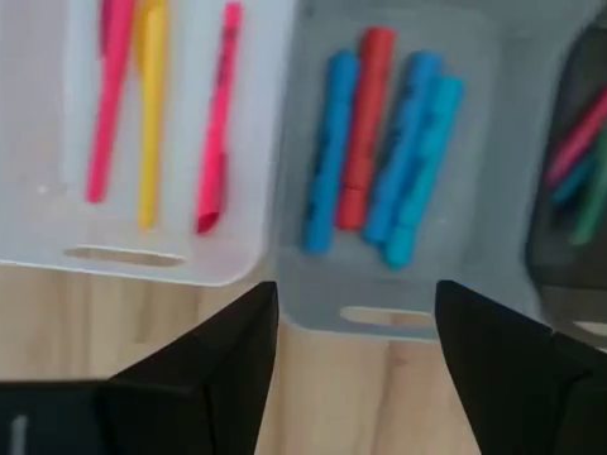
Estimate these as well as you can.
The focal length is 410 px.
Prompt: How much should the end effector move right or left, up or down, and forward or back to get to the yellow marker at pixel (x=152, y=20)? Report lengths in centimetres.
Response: left by 10.7cm, up by 8.9cm, forward by 15.8cm

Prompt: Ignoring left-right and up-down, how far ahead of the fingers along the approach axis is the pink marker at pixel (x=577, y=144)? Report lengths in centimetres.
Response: 17.0cm

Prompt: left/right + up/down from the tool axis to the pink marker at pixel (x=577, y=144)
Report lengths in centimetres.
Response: right by 15.3cm, up by 1.9cm

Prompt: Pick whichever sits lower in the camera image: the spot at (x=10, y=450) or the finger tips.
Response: the spot at (x=10, y=450)

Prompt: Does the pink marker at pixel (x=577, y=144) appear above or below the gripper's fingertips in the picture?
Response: above

